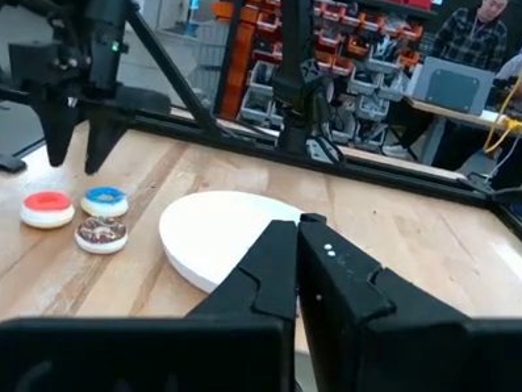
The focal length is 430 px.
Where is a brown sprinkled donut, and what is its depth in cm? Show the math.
Location: (100, 229)
Edge pixels: (76, 230), (126, 230)
Apparent size = 126 - 76 = 50 px
True size ≈ 4.5 cm
Distance = focal length * true size / apparent size = 430 * 4.5 / 50 = 38.7 cm
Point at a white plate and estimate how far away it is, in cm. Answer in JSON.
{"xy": [214, 221], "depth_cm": 47.5}
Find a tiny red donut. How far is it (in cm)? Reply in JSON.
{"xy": [45, 200], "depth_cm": 42.2}
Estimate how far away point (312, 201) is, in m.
0.608
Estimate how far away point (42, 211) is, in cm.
40.8
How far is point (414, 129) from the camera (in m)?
2.245
